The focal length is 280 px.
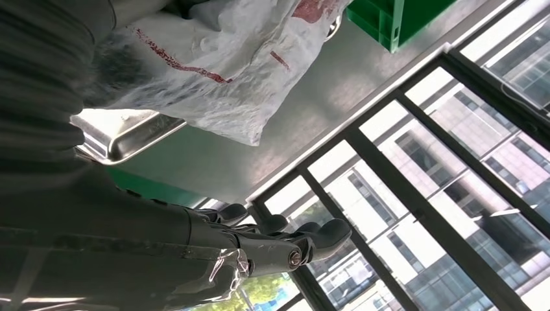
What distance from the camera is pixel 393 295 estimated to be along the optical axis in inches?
104.82

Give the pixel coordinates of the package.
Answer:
(221, 72)

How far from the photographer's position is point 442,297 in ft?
8.370

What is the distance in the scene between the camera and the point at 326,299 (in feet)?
9.041

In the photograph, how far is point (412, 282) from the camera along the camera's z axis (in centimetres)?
265.0

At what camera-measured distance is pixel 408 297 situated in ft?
8.594

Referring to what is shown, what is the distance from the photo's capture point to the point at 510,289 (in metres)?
2.422
